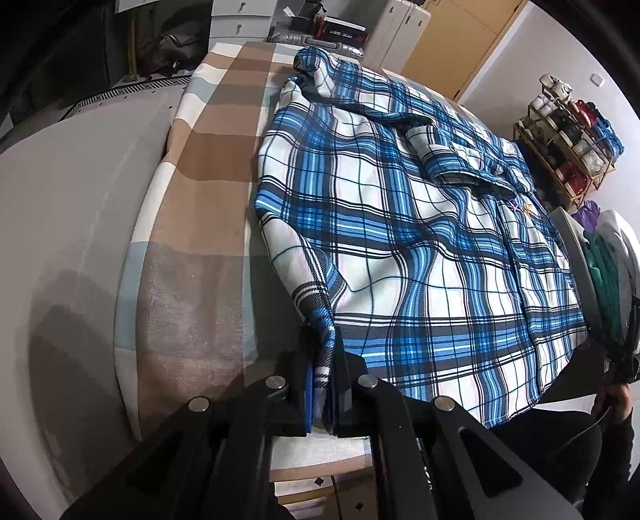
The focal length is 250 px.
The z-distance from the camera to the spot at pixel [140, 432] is 7.7cm.
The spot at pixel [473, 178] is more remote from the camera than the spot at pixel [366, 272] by 5.8cm.
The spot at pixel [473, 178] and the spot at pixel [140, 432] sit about 33.3cm from each other.
